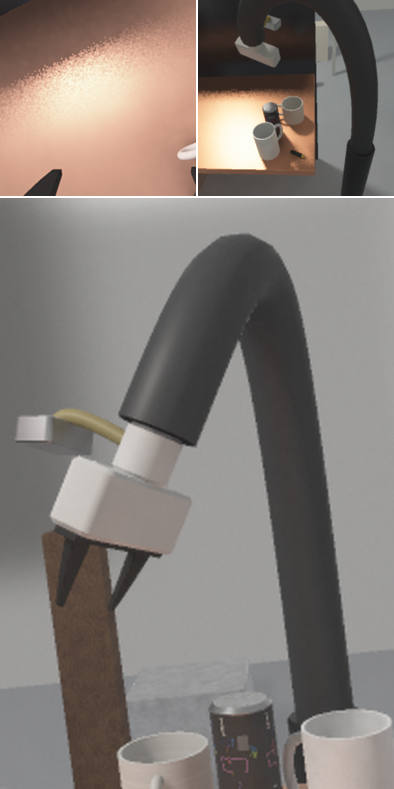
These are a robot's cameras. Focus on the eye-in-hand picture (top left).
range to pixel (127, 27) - 370 mm
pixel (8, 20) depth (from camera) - 447 mm
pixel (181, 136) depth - 335 mm
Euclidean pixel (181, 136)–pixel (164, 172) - 58 mm
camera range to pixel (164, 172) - 341 mm
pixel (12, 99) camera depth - 434 mm
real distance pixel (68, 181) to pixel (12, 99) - 167 mm
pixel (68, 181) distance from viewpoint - 391 mm
